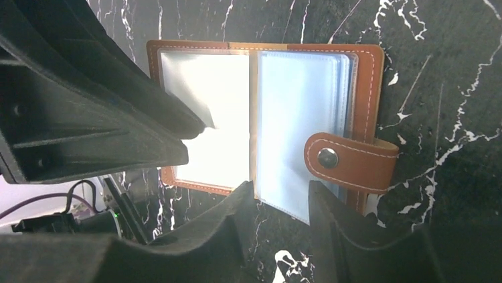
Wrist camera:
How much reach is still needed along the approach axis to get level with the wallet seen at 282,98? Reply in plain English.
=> 4.3 cm along the approach axis.
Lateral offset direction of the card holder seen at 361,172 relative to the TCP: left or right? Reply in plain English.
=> The card holder seen at 361,172? right.
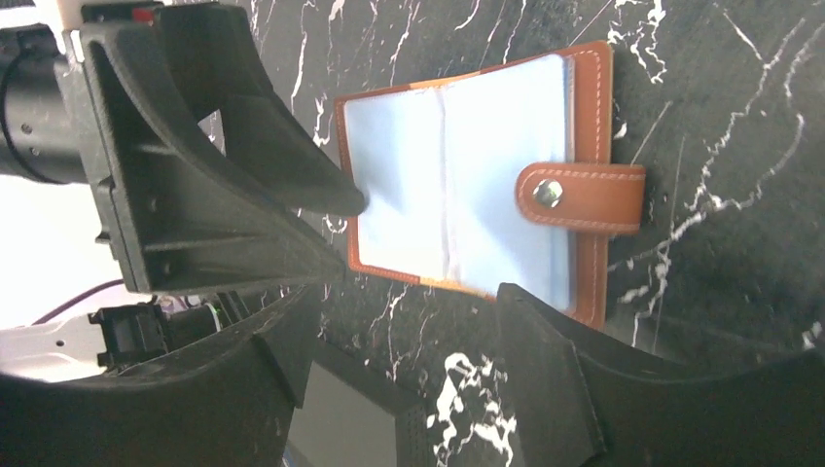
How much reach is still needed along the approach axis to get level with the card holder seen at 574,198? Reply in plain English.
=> 1.7 cm along the approach axis.
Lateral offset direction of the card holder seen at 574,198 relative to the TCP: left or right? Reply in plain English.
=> The card holder seen at 574,198? right.
